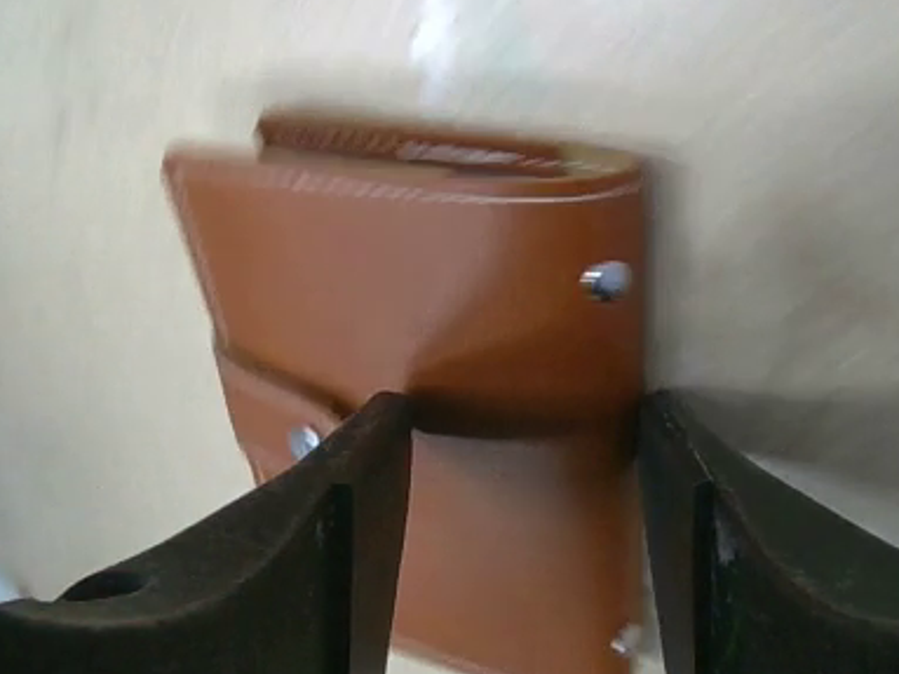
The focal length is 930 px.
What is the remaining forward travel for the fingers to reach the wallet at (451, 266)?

That'd be 0.010 m.

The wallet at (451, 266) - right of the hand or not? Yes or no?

No

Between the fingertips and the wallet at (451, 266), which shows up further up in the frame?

The wallet at (451, 266) is further up in the frame.

